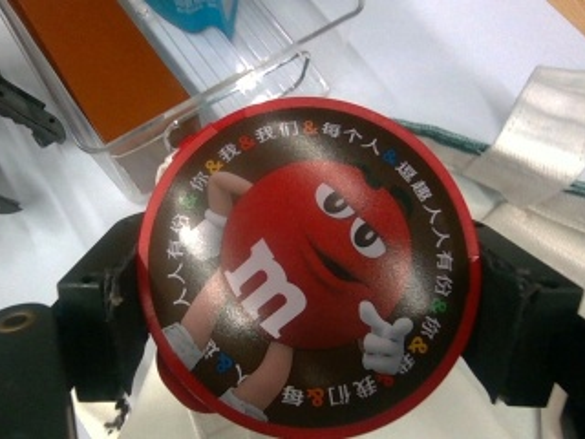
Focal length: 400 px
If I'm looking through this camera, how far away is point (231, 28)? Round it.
0.28 metres

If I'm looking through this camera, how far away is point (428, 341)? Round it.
0.08 metres

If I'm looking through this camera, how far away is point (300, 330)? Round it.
0.08 metres

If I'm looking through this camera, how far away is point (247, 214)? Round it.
0.08 metres

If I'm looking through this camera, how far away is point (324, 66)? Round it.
0.28 metres

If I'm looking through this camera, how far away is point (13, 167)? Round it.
0.23 metres

